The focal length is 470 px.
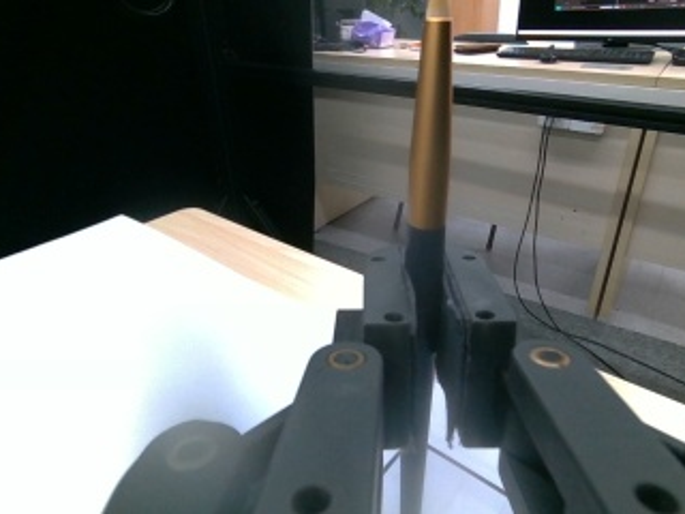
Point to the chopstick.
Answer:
(429,161)

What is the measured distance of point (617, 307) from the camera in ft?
4.739

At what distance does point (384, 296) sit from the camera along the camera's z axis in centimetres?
8.6

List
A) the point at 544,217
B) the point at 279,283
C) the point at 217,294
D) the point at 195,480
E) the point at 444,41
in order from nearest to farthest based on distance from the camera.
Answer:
the point at 195,480 → the point at 444,41 → the point at 217,294 → the point at 279,283 → the point at 544,217

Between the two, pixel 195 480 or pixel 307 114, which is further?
pixel 307 114

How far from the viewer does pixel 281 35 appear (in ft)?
4.179

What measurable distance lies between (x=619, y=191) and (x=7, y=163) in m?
1.554

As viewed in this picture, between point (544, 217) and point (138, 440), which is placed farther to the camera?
point (544, 217)

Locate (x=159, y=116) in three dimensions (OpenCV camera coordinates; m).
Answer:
(-0.562, -0.434, 1.480)

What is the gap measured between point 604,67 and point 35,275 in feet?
4.317

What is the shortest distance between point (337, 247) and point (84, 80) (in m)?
1.030

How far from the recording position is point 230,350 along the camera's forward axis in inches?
15.54

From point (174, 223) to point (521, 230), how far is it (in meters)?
1.100

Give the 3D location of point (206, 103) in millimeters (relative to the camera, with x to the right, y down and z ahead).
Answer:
(-442, -504, 1561)

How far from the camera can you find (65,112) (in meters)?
1.256

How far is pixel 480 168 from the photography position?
142.1 cm

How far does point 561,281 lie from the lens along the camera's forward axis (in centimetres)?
156.0

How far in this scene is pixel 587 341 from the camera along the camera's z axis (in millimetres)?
1333
